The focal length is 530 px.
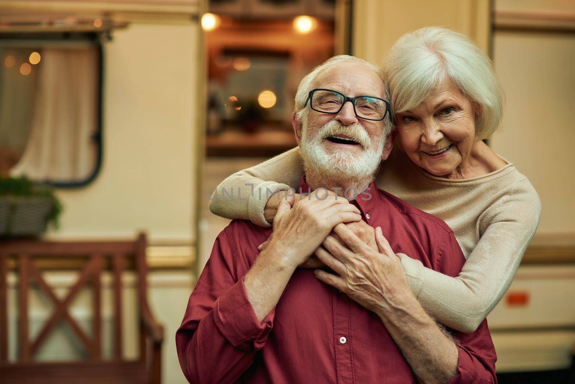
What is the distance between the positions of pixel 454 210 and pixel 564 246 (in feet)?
8.43

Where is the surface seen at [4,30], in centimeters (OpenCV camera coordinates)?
(-156, -89, 292)

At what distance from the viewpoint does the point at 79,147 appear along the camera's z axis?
3240 millimetres

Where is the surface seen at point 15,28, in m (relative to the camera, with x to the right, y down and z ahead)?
(-1.50, -0.91, 2.92)

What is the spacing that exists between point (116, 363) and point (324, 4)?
10.1 feet

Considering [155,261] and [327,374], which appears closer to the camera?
[327,374]

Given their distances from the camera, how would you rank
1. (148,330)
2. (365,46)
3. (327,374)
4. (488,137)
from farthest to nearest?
(365,46) > (148,330) > (488,137) > (327,374)

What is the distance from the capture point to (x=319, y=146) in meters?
1.43

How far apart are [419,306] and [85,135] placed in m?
2.58

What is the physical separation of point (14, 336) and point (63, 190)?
0.91 meters

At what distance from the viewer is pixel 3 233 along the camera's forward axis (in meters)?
3.03

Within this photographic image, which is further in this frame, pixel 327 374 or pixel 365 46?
pixel 365 46

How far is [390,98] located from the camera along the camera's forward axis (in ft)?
4.84

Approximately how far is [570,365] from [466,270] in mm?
3018

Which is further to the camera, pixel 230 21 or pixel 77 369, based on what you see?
pixel 230 21

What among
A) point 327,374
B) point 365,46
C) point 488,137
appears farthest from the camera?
point 365,46

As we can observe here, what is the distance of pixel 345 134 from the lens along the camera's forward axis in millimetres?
1419

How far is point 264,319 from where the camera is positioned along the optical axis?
124cm

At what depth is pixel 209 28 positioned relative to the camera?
551cm

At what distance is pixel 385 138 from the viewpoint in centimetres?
152

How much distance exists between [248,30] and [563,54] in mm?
3188

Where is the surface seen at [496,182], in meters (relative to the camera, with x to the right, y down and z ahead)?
(0.59, -0.03, 1.49)

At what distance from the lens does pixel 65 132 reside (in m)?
3.22
